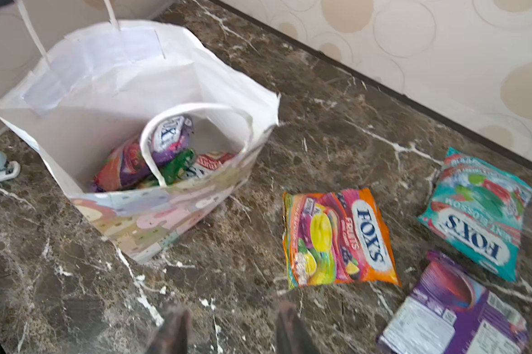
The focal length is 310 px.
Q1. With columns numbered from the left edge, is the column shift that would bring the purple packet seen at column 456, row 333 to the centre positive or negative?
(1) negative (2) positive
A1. 1

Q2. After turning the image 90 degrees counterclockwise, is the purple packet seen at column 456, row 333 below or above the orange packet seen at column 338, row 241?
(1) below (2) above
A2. 2

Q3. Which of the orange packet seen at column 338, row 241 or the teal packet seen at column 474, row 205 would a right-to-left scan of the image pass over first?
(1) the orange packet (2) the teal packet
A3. 2

